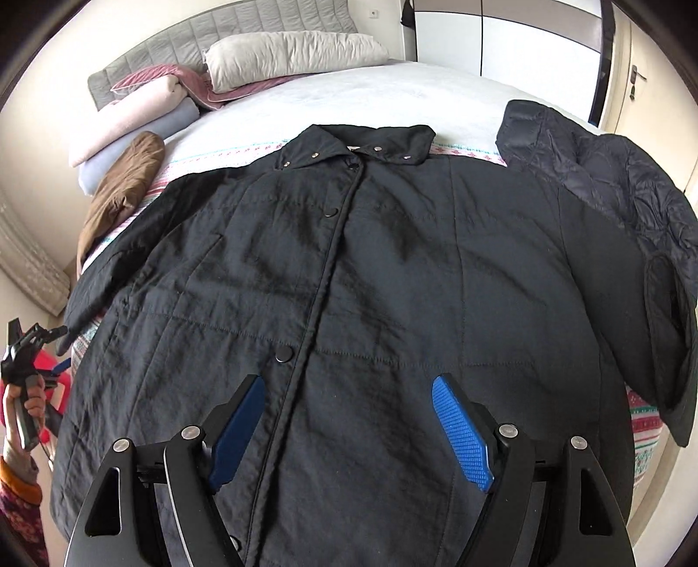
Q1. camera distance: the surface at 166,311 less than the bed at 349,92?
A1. Yes.

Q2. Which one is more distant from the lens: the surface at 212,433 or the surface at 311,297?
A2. The surface at 311,297.

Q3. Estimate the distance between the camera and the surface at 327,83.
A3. ~79.9 centimeters.

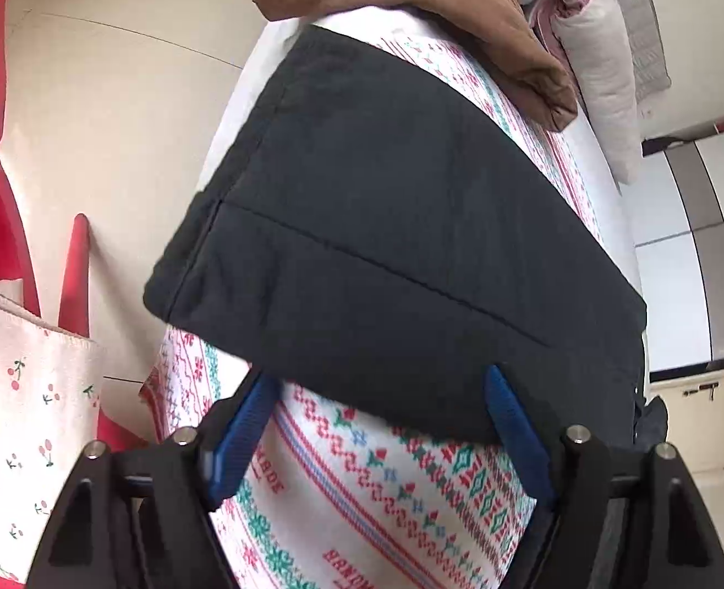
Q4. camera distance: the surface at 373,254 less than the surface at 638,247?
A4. Yes.

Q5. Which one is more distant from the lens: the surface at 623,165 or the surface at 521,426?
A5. The surface at 623,165.

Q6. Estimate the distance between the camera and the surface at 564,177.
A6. ~29.5 centimeters.

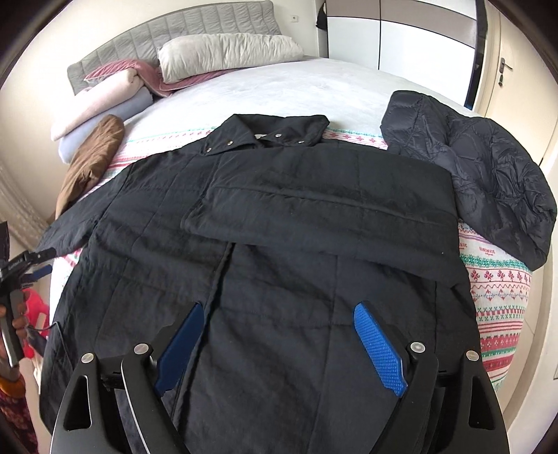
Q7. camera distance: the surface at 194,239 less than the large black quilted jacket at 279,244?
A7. No.

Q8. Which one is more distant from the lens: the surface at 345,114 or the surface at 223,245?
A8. The surface at 345,114.

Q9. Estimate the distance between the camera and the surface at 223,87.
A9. ~75.5 centimeters.

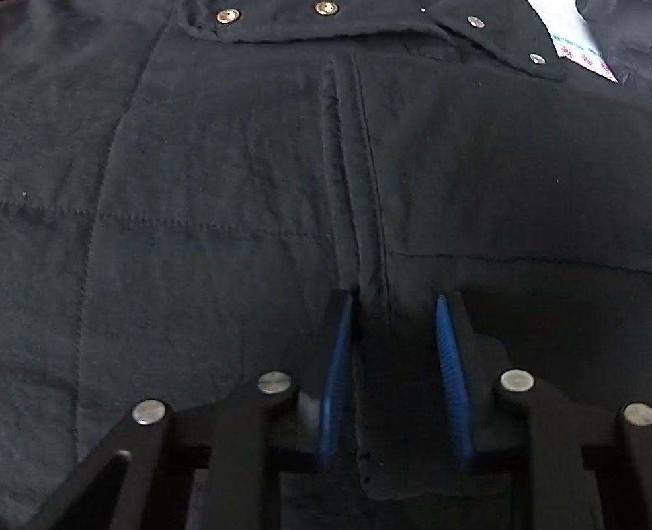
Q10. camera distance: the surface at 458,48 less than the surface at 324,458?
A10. No.

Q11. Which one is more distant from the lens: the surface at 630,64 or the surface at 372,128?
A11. The surface at 630,64.

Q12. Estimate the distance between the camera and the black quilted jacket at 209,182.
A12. ~13.2 centimeters.

